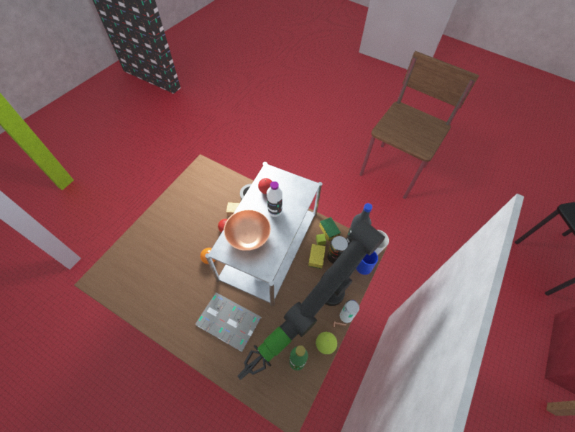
the jar located at (336, 248) distance to camera (cm): 136
distance from camera to the bottle located at (274, 199) (cm): 121
depth reading for the can located at (349, 311) (cm): 123
the spot at pixel (223, 225) depth (cm): 149
shallower of the sponge located at (317, 256) and the spot at pixel (321, 345): spot at pixel (321, 345)
camera range gap the spot at pixel (57, 240) over the spot at pixel (146, 242) (cm): 53
